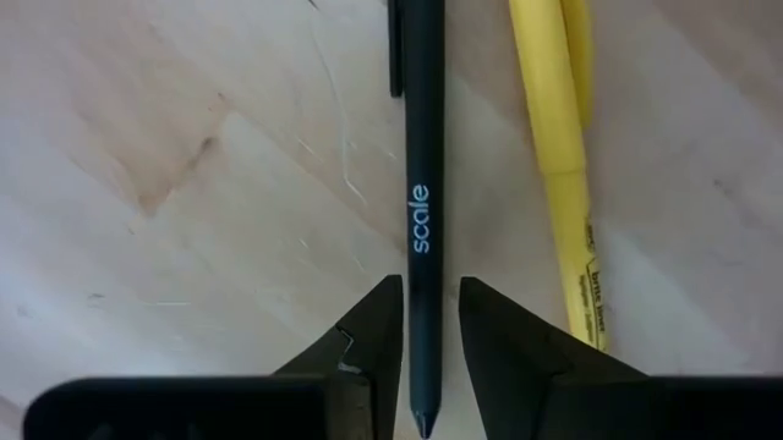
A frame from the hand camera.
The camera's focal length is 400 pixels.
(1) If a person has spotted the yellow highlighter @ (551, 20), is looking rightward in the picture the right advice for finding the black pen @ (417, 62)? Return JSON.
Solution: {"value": "no"}
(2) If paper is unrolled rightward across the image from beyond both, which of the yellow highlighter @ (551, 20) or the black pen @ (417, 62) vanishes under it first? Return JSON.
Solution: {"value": "the black pen"}
